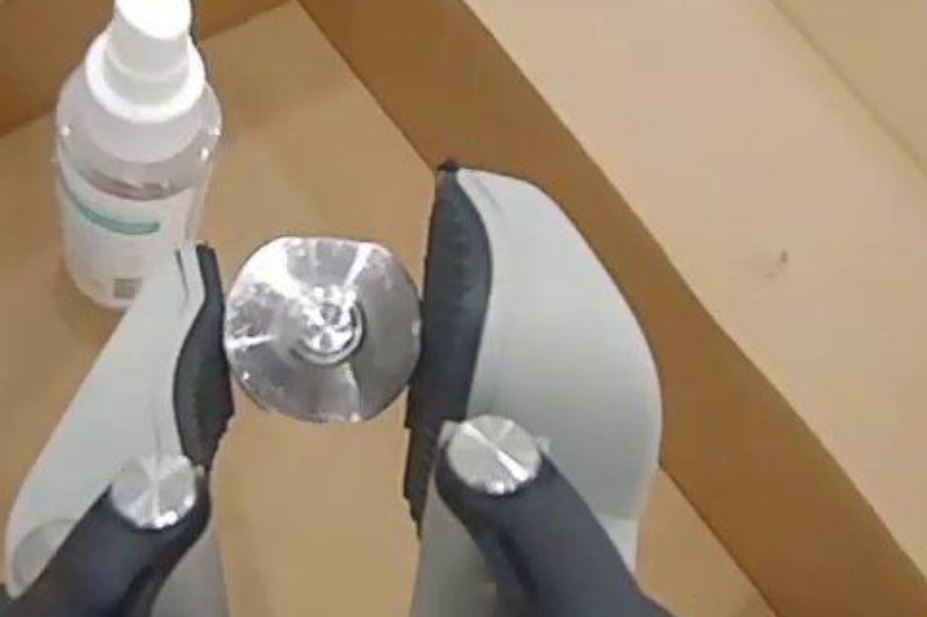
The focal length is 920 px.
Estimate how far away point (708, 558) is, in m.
0.31
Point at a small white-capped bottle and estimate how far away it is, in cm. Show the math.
Pixel: (133, 162)
Opposite edges: (54, 118), (215, 157)
Span in the image = √((215 - 54)² + (157 - 118)²) = 166 px
True span ≈ 3.7 cm
Depth = focal length × true span / span in the image = 920 × 3.7 / 166 = 20.5 cm
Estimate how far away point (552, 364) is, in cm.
10.2
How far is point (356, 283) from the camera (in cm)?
12.0
